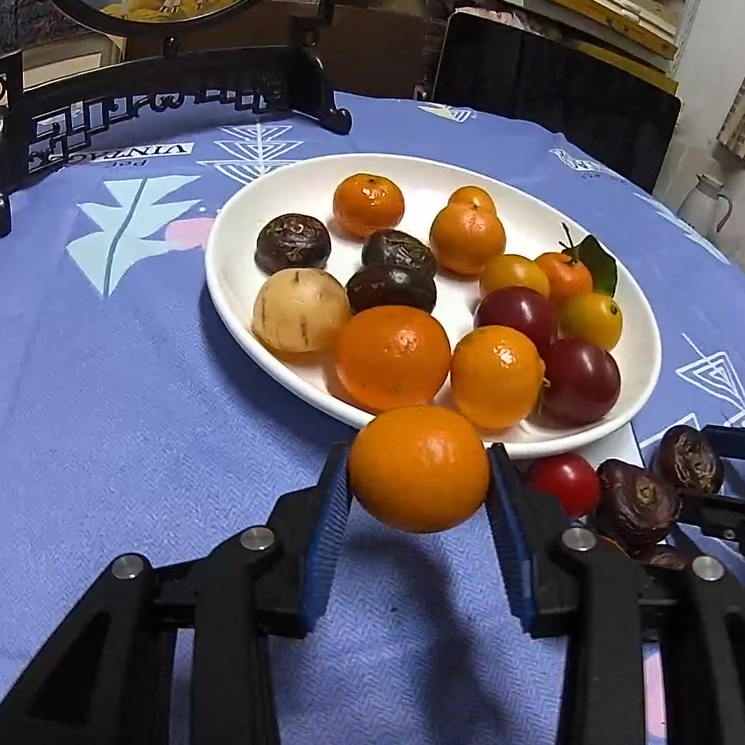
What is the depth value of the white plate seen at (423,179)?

It's 32.1cm away.

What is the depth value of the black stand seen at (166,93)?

It's 33.2cm away.

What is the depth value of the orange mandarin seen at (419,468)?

It's 10.1cm away.

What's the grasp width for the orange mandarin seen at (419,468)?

My estimate is 3.6cm.

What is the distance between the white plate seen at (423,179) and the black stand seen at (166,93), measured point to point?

The distance is about 28.5cm.

